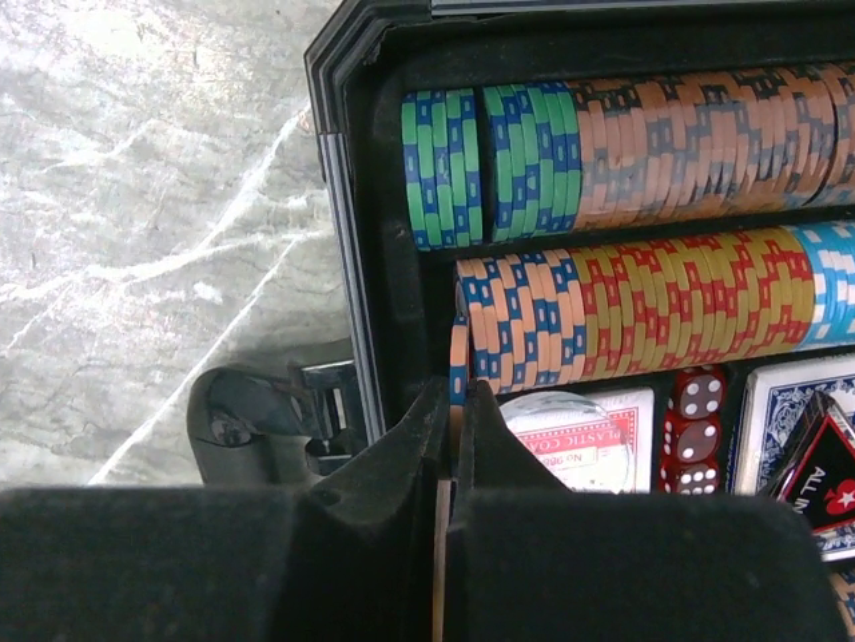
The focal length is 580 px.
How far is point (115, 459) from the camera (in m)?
0.195
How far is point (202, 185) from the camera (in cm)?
17.0
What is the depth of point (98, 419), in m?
0.189
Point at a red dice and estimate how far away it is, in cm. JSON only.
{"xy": [698, 395], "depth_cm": 19.4}
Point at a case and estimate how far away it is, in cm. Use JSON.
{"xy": [394, 47], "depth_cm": 12.7}
